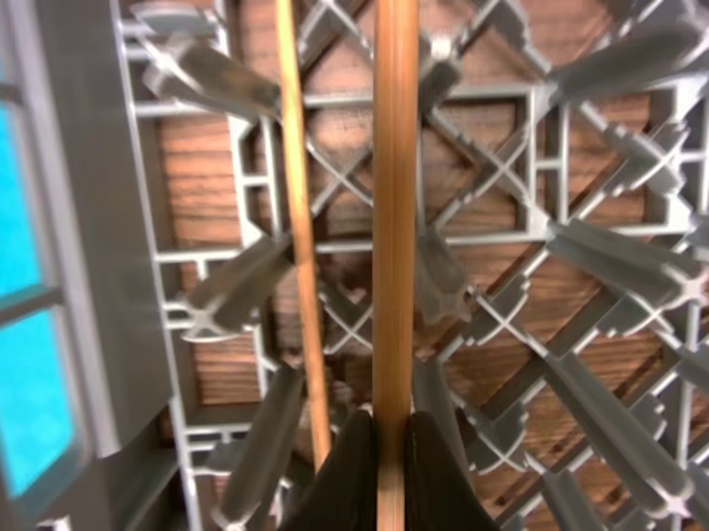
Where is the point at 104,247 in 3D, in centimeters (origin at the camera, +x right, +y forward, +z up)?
(-7.7, 15.4, 0.6)

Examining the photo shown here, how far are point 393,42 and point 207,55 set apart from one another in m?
0.046

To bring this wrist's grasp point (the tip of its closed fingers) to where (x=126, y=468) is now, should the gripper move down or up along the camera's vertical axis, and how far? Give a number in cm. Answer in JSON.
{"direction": "down", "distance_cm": 3.5}

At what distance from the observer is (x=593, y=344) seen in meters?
0.195

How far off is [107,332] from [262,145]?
3.18 inches

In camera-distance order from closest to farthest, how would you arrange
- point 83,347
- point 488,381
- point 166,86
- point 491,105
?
1. point 166,86
2. point 83,347
3. point 491,105
4. point 488,381

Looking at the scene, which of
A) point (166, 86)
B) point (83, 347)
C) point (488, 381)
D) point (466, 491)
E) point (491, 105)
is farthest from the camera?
point (488, 381)

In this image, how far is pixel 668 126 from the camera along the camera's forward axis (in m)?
0.154

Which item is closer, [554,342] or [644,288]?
[644,288]

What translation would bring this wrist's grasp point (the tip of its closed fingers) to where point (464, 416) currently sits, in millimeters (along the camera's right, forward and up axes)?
(38, 98, -27)

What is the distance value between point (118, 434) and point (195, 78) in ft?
0.375

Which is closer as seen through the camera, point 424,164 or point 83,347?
point 83,347

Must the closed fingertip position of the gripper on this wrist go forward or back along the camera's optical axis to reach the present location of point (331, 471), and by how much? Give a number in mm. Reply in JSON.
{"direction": "back", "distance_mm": 25}

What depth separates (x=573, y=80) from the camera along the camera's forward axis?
0.465 feet

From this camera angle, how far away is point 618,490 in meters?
0.210

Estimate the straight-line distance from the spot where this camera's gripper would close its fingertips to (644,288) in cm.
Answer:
6.9

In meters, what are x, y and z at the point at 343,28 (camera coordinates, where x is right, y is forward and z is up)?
(-0.003, 0.154, 0.076)

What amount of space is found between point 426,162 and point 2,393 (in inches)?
7.98

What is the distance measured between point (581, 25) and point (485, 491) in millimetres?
192

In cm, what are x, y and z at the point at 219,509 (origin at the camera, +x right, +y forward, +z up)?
(-3.3, 11.8, -5.9)

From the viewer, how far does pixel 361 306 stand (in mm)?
180

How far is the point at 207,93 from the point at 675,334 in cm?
18.7

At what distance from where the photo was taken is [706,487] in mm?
176

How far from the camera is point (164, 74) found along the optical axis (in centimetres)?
9.3

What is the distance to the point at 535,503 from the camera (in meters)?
0.201

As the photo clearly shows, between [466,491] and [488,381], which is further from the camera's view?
[488,381]

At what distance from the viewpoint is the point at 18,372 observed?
0.695 ft
